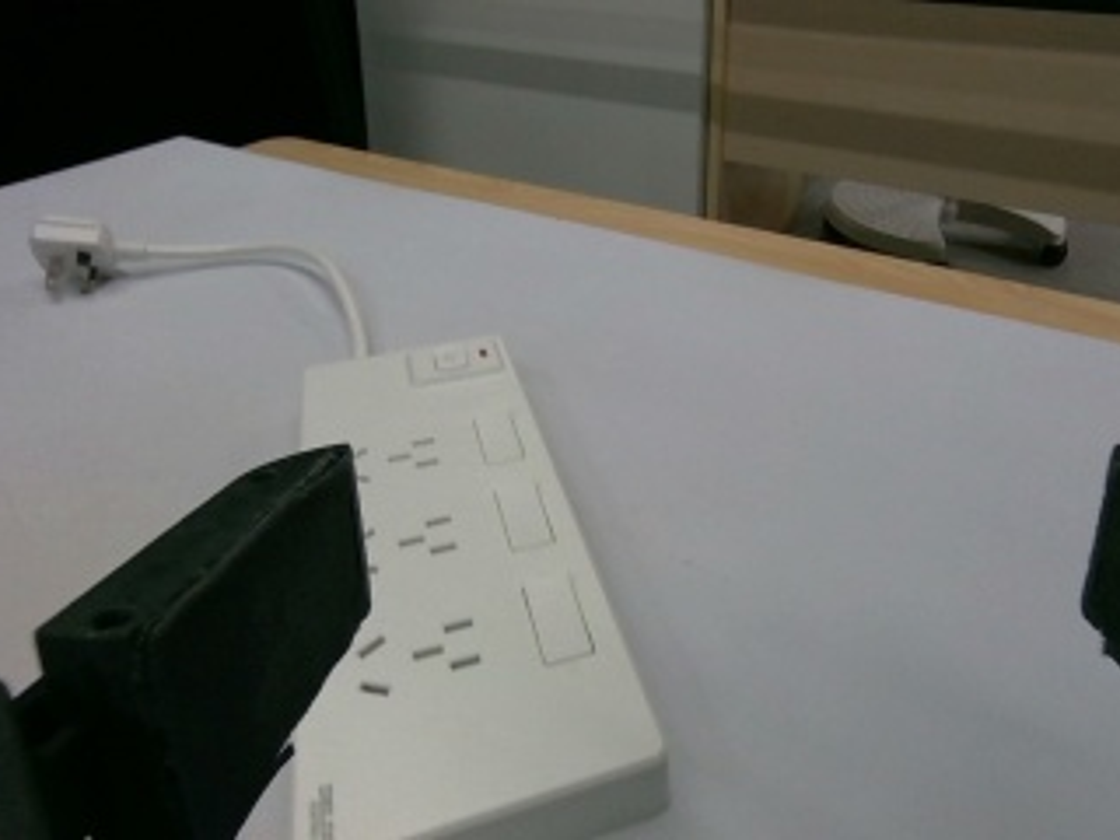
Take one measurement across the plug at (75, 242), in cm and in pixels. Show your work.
True size ≈ 3.5 cm
Opposite edges: (75, 218), (75, 281)
Size in pixels = 281 − 218 = 63 px
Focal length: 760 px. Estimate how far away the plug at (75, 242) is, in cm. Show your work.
Distance from the camera = focal length × true size / size in pixels = 760 × 3.5 / 63 = 42.2 cm
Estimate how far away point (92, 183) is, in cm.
57.6
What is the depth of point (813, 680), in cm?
22.4
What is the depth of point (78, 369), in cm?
36.1
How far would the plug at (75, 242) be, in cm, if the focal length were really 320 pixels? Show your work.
Distance from the camera = focal length × true size / size in pixels = 320 × 3.5 / 63 = 17.8 cm
